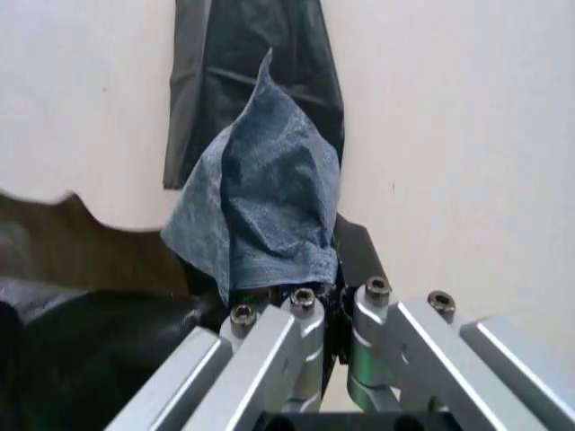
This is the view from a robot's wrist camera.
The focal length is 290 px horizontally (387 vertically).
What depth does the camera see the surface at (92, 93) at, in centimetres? 50.1 cm.
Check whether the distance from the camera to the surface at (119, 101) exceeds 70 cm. No.
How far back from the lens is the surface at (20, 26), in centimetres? 50.7 cm.
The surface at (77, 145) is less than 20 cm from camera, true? No.
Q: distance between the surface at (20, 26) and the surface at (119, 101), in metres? 0.206 m.
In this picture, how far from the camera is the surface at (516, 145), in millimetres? 405 mm.
